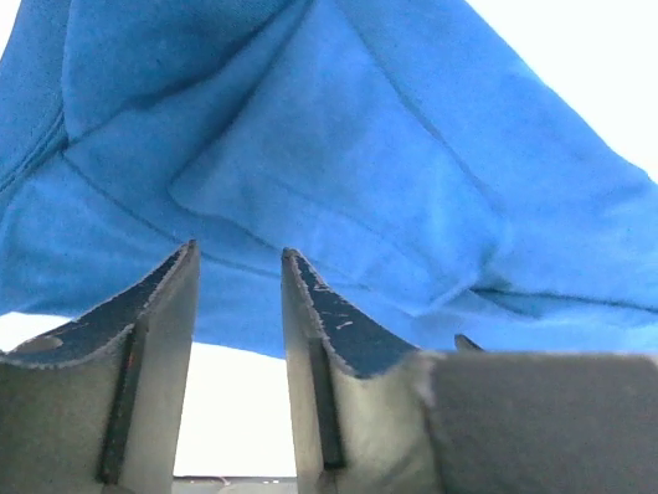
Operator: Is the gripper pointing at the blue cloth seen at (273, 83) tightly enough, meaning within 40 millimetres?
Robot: yes
